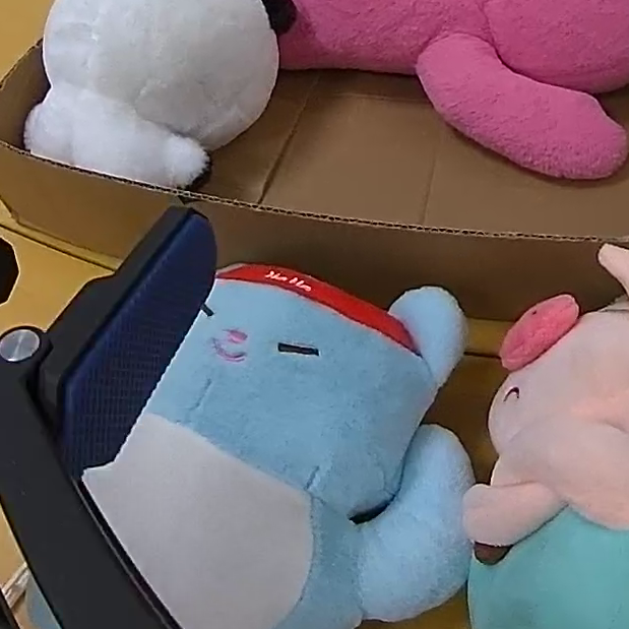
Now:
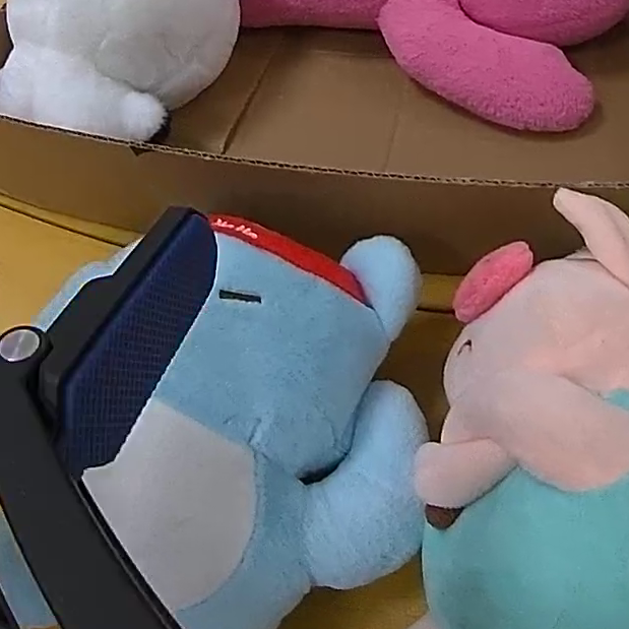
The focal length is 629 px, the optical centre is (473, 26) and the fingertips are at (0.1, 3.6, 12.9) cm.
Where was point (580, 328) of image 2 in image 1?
[623, 379]
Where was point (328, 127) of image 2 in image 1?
[366, 171]
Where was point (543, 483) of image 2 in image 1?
[589, 522]
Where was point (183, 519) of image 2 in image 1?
[244, 561]
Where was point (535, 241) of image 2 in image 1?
[579, 293]
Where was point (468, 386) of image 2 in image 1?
[517, 433]
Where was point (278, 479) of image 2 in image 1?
[333, 521]
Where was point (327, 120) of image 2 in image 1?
[365, 164]
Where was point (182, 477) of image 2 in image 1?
[242, 521]
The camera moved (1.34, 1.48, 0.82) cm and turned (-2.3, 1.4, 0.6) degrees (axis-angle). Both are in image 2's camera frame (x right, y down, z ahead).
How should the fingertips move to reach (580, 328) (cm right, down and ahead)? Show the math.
Match in image 1: (623, 379)
Lens distortion: too large to triangulate
Estimated depth: about 18.0 cm
Right of the camera: about 3.4 cm
Down from the camera: about 9.5 cm
Offset = (right, down, depth) - fingertips = (3.4, 9.5, 18.0) - (0.1, 3.6, 12.9) = (3.3, 5.9, 5.1) cm
Is that point where the fingertips would close? no
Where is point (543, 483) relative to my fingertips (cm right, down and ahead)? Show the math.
Match in image 1: (589, 522)
Lens distortion: too large to triangulate
Estimated depth: about 14.0 cm
Right of the camera: about 1.9 cm
Down from the camera: about 12.7 cm
Offset = (right, down, depth) - fingertips = (1.9, 12.7, 14.0) - (0.1, 3.6, 12.9) = (1.8, 9.1, 1.1) cm
Is that point where the fingertips would close? no
